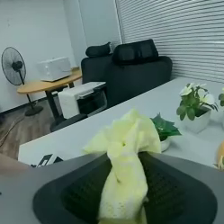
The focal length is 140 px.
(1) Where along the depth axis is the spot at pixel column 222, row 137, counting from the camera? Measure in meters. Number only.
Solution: 0.332
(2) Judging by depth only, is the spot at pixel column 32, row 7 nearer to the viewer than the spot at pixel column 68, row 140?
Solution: no
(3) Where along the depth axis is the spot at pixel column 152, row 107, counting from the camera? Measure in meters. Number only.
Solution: 0.592
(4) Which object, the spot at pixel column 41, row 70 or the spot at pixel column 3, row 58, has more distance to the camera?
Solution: spot at pixel column 3, row 58
